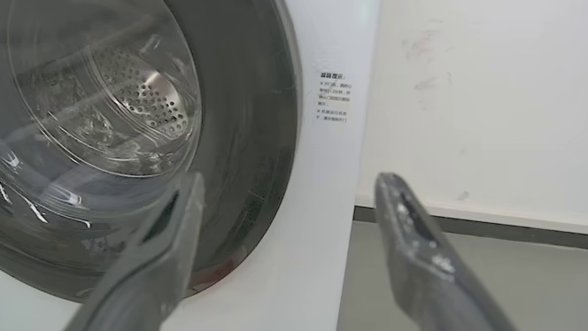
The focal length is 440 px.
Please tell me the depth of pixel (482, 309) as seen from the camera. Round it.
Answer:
approximately 3 inches
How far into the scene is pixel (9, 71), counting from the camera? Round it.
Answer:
approximately 20 inches
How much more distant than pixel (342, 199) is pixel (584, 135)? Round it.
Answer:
approximately 21 inches
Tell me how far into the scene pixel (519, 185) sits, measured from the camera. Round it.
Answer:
approximately 42 inches
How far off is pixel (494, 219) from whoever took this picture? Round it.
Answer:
approximately 44 inches
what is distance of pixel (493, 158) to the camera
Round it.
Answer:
approximately 42 inches
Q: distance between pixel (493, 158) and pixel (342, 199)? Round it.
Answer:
approximately 29 inches
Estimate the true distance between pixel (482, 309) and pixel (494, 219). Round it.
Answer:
approximately 45 inches
